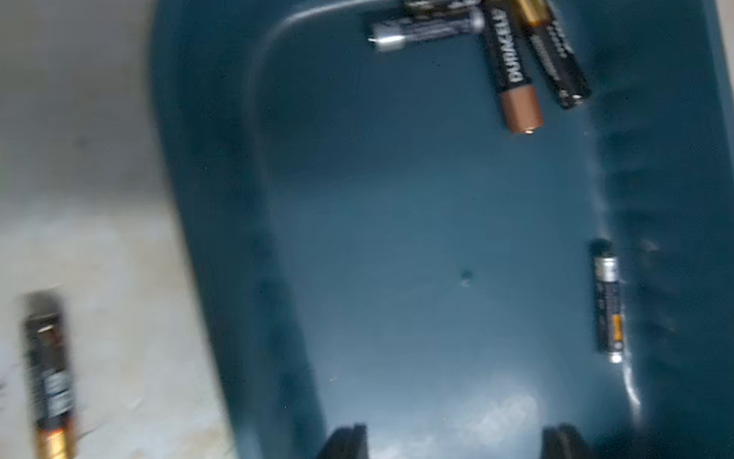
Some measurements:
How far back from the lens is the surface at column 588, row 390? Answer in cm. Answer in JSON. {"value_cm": 21.4}
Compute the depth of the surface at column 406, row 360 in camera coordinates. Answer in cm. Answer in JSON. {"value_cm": 20.1}
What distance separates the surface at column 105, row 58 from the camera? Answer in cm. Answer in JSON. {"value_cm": 18.0}
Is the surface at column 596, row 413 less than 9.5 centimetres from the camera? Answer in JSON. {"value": false}
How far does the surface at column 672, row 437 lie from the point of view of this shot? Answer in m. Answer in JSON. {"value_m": 0.204}
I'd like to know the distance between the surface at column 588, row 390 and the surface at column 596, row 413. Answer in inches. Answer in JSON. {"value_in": 0.4}
